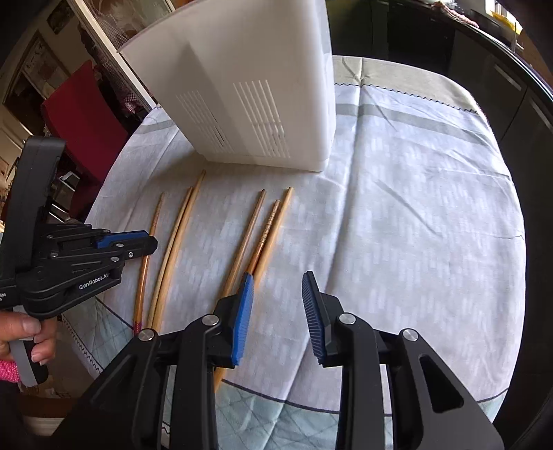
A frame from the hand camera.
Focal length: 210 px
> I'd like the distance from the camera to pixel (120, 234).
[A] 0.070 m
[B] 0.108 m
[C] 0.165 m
C
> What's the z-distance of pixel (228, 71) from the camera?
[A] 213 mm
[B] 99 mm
B
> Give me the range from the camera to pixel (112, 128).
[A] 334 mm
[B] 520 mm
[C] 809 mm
C
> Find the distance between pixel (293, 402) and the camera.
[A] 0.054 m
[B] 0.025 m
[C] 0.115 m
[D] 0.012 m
C
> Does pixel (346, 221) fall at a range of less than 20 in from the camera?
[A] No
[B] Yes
B
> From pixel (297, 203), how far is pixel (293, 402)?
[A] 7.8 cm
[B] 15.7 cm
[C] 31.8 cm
B
